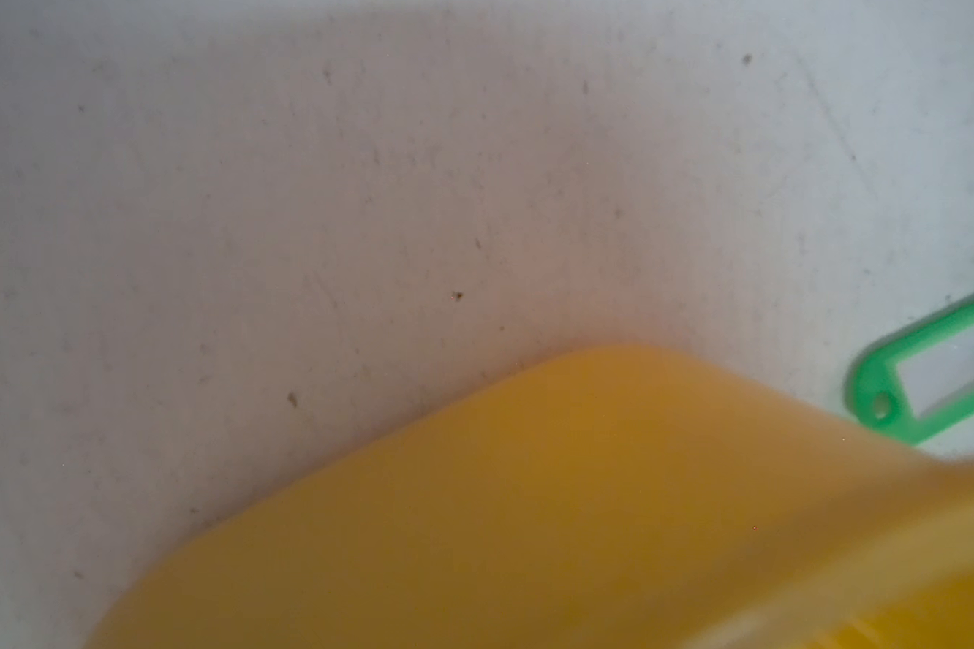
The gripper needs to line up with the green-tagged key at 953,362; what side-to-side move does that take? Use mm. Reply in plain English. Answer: I need to move sideways to line up with the green-tagged key at 953,362, and the move is 126 millimetres to the right.
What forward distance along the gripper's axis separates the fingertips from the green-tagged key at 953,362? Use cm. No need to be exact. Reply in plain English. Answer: The approach-axis offset between the TCP and the green-tagged key at 953,362 is 3 centimetres.
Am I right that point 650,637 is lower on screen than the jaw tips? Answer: Yes.
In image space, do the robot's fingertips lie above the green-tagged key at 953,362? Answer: No.
